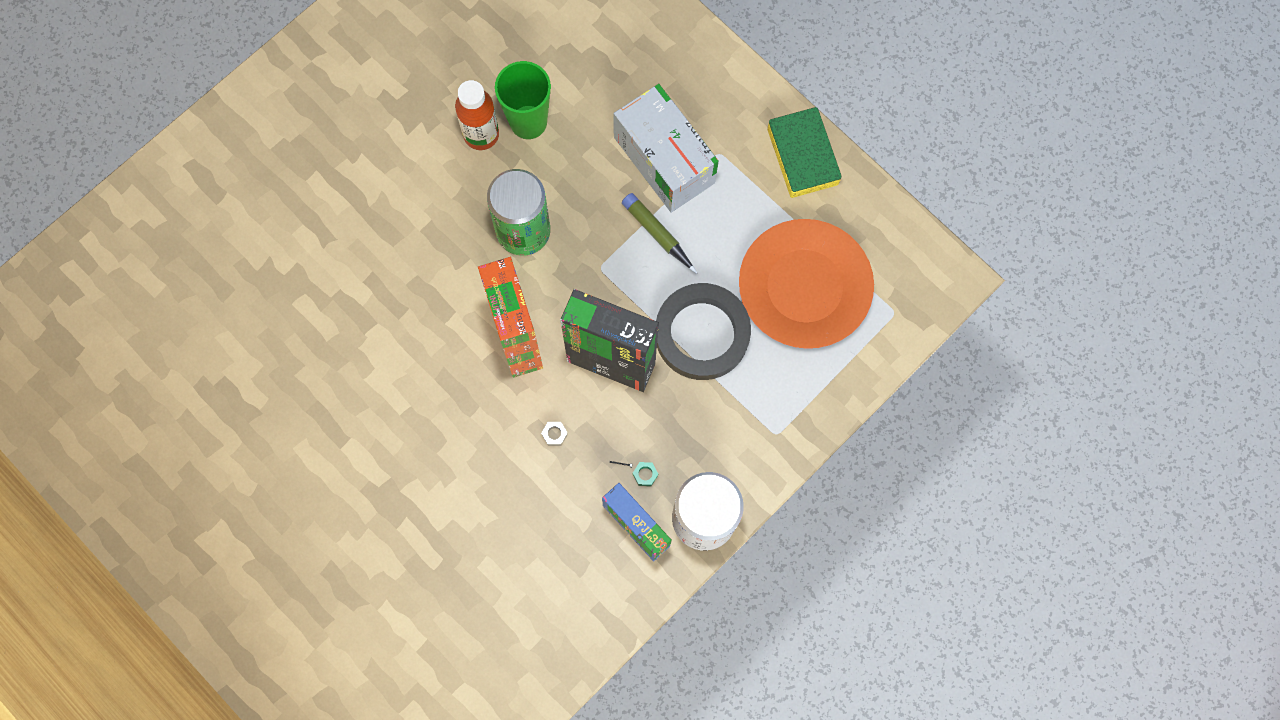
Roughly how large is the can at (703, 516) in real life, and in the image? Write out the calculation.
Real size ≈ 8.8 cm
Edge pixels: (689, 546), (724, 476)
Apparent size = sqrt((724 - 689)^2 + (546 - 476)^2) = 78 px
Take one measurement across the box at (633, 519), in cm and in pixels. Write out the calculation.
Real size ≈ 8.9 cm
Edge pixels: (609, 492), (663, 552)
Apparent size = sqrt((663 - 609)^2 + (552 - 492)^2) = 81 px
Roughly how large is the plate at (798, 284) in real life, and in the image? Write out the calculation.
Real size ≈ 15.9 cm
Edge pixels: (739, 284), (873, 284)
Apparent size = 873 - 739 = 134 px
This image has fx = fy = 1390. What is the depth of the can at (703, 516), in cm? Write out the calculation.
Depth = focal length * real size / apparent size = 1390 * 8.8 / 78 = 156.8 cm
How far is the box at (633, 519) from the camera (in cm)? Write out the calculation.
Depth = focal length * real size / apparent size = 1390 * 8.9 / 81 = 152.7 cm
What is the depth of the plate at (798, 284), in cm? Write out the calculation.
Depth = focal length * real size / apparent size = 1390 * 15.9 / 134 = 164.9 cm
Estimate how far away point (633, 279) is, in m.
1.669
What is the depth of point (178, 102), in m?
2.523
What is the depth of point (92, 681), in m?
1.205
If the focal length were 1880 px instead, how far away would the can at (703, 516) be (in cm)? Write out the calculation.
Depth = focal length * real size / apparent size = 1880 * 8.8 / 78 = 212.1 cm
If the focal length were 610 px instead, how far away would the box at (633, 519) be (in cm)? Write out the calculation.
Depth = focal length * real size / apparent size = 610 * 8.9 / 81 = 67.0 cm
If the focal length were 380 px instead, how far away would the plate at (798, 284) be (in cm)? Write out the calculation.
Depth = focal length * real size / apparent size = 380 * 15.9 / 134 = 45.1 cm
